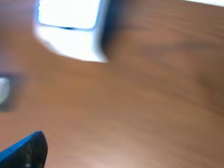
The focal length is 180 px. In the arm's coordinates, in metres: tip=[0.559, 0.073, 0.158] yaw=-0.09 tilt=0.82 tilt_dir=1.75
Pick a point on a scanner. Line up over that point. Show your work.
Scanner: at (70, 18)
Where the gripper would land: (164, 143)
Gap right in the picture: about -0.123 m
Gap up in the picture: about 0.174 m
Picture right, in the arm's axes = (cos(yaw), sin(yaw)) = (cos(-0.09), sin(-0.09)) = (0.996, -0.090)
Picture up, in the arm's axes = (-sin(yaw), cos(yaw)) = (0.090, 0.996)
Move = gap right * picture right + gap up * picture up = -0.123 * (0.996, -0.090) + 0.174 * (0.090, 0.996) = (-0.107, 0.184) m
Target = tip + move = (0.559, 0.073) + (-0.107, 0.184) = (0.452, 0.257) m
Length of the move = sqrt((-0.107)^2 + 0.184^2) = 0.213 m
Lined up to begin with (within 0.02 m)? 0.213 >= 0.02, so no
